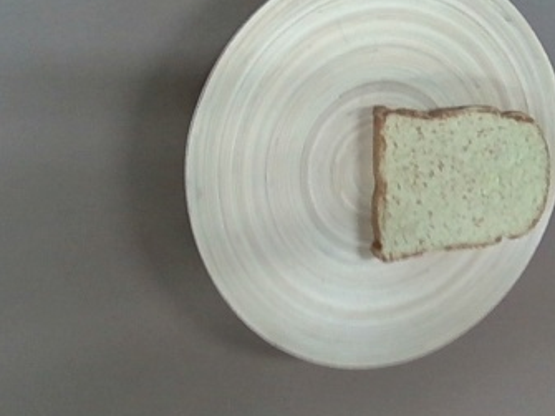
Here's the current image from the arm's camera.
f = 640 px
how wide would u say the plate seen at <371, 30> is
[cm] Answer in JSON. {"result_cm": 30}
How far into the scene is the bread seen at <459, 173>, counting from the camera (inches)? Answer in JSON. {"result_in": 20}
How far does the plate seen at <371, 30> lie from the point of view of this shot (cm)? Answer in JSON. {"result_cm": 45}
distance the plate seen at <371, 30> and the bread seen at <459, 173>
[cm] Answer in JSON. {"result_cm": 13}
